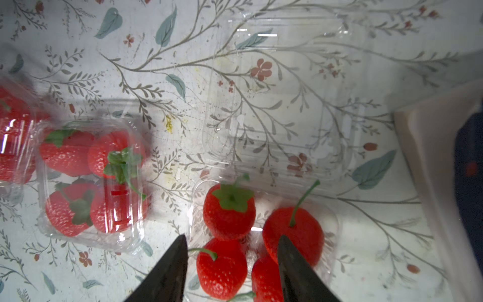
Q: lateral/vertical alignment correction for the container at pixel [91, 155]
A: left 10.9 cm, up 2.6 cm
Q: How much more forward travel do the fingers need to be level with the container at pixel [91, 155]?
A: 4.9 cm
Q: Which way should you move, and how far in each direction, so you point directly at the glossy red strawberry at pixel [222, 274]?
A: left 0.9 cm, down 3.8 cm
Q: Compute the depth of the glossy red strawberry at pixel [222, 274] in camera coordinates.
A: 11.8 cm
